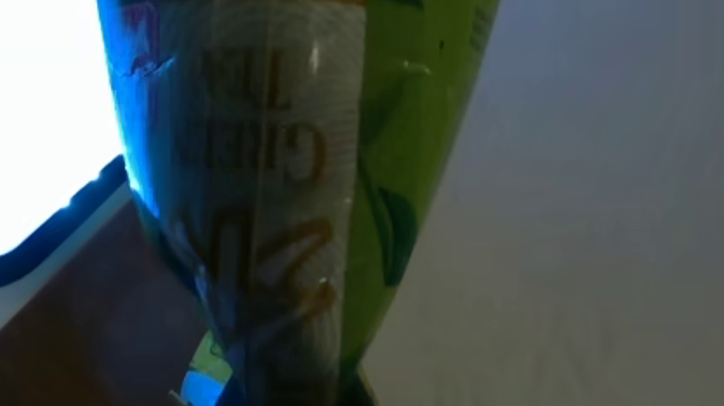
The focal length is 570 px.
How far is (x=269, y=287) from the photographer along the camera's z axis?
6.6 cm

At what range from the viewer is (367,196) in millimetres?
68

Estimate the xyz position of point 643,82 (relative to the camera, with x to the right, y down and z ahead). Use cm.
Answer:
(9.3, -4.1, 19.8)

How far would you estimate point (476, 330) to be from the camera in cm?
32.3

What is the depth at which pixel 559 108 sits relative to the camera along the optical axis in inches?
8.24

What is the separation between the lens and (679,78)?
0.196 metres

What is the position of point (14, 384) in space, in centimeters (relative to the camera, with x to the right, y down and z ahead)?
(-12.3, 6.5, 19.0)

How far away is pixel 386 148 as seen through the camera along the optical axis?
0.224 feet

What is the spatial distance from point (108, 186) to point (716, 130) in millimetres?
201

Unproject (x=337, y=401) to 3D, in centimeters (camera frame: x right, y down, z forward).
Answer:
(-0.3, 2.4, 7.0)

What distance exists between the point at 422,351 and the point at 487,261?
3.74 inches

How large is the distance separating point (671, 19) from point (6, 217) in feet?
0.629

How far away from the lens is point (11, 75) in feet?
0.346

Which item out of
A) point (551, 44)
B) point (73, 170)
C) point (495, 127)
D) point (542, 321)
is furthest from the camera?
point (542, 321)

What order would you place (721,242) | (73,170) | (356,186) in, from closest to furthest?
(356,186)
(73,170)
(721,242)

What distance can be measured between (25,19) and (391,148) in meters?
0.087

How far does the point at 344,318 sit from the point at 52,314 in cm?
18.4

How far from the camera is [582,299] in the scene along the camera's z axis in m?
0.291

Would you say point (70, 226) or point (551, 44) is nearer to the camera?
point (70, 226)

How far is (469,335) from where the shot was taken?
12.95 inches

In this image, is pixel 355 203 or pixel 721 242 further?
pixel 721 242

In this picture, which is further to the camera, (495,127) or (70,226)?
(495,127)

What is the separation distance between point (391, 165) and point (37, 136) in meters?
0.086
